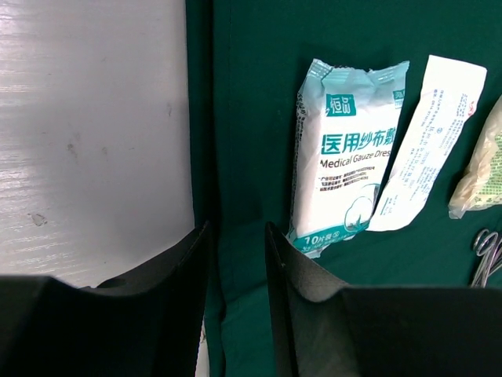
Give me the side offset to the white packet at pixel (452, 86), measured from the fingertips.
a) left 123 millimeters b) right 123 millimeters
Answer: b
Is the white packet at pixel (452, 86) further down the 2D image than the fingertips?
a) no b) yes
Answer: a
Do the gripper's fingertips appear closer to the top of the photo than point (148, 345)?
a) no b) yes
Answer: b
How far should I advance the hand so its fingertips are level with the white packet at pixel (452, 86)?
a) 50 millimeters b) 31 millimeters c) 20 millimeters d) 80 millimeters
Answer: d
